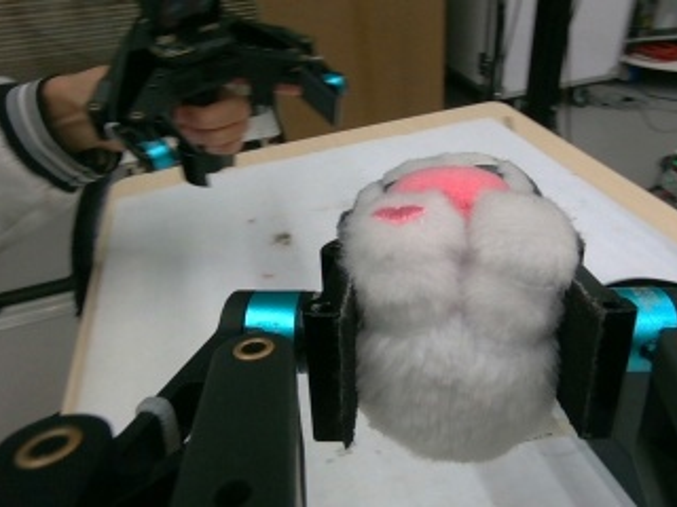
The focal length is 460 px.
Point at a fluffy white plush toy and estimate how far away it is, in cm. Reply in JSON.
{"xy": [464, 246], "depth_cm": 8.8}
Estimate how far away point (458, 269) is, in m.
0.087
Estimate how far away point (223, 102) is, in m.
0.322
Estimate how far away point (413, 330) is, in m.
0.084
